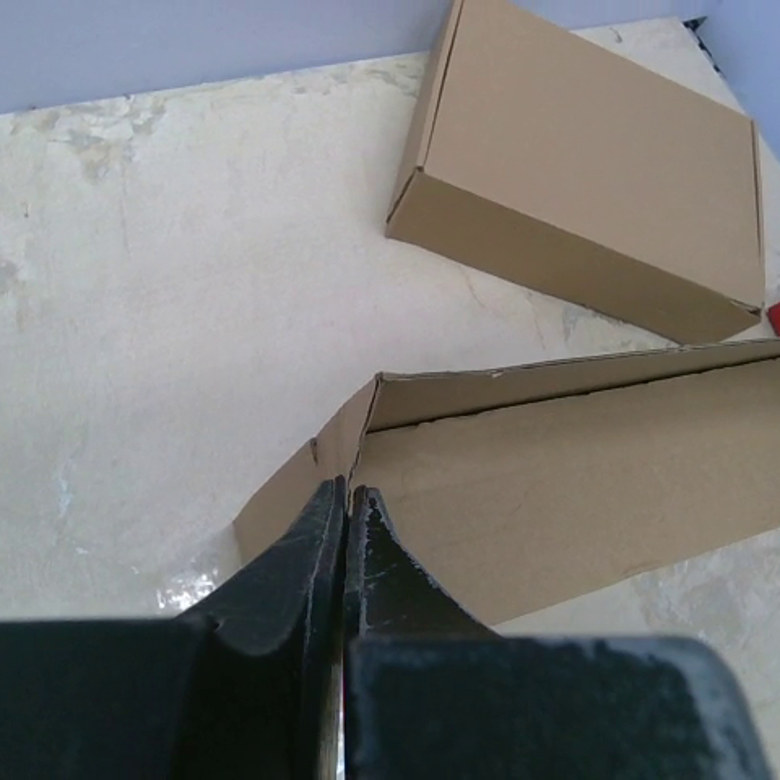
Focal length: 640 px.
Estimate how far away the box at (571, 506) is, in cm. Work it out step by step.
Actual size ≈ 8.1 cm
Opposite edges: (558, 361), (579, 594)
Size in the image = sqrt((579 - 558)^2 + (594 - 361)^2) = 234 px
Depth = focal length * actual size / size in the image = 640 * 8.1 / 234 = 22.2 cm
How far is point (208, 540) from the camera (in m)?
0.332
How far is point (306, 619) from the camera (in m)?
0.076
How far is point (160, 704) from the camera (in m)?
0.032
